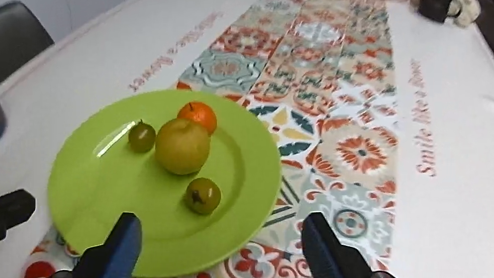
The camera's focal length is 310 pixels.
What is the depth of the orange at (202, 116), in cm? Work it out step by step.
Real span ~ 3.7 cm
Endpoints: (183, 106), (216, 124)
Span in pixels = sqrt((216 - 183)**2 + (124 - 106)**2) = 38 px
Distance = focal length * real span / span in pixels = 310 * 3.7 / 38 = 30.2 cm
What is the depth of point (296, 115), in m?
0.36
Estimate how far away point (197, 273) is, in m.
0.23
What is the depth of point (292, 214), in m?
0.26
